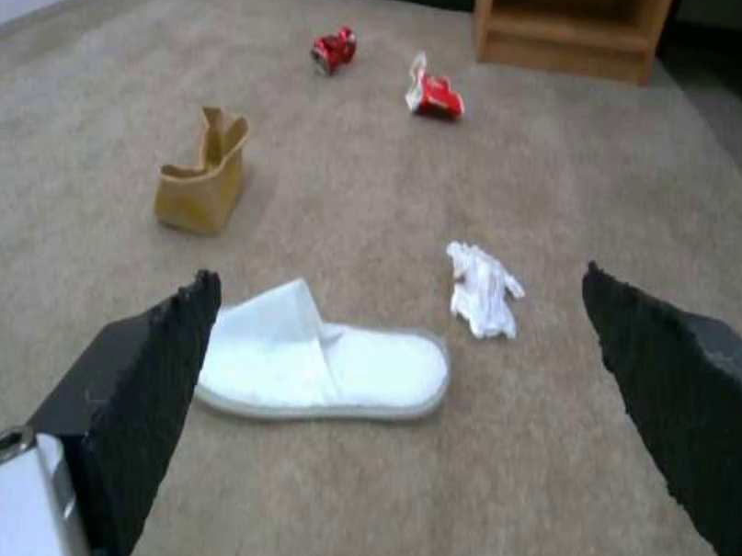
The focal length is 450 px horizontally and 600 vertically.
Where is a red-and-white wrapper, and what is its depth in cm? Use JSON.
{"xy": [433, 94], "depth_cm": 85.1}
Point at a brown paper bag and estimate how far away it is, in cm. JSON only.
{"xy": [203, 180], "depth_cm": 54.5}
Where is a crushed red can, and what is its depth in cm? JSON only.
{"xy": [334, 48], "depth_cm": 97.7}
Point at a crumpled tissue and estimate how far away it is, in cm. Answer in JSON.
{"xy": [483, 289], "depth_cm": 53.2}
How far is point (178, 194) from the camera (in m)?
0.55
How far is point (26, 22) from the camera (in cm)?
107.2
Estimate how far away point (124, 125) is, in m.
0.78
